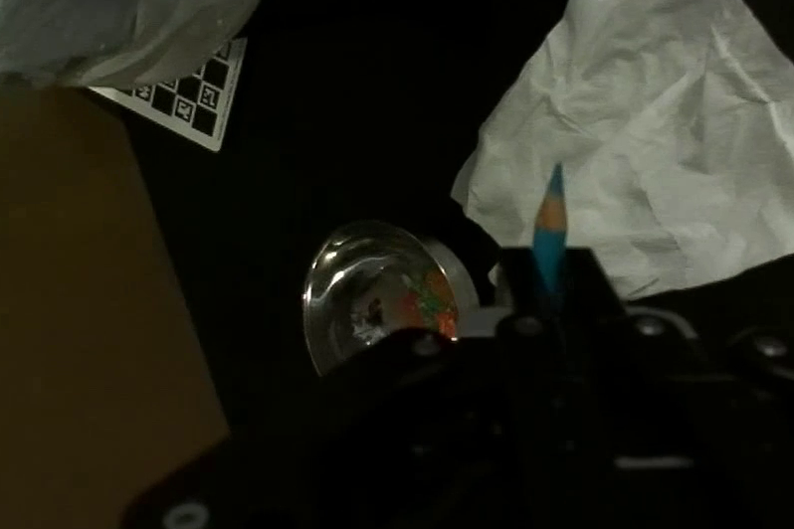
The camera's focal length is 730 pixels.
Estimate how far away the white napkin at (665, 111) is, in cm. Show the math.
True span ≈ 18.0 cm
Edges: (486, 229), (772, 42)
Span in the image = √((772 − 486)² + (229 − 42)²) = 342 px
Depth = focal length × true span / span in the image = 730 × 18.0 / 342 = 38.4 cm
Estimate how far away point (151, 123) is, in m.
0.623
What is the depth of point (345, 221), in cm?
50.5
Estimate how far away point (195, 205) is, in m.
0.604
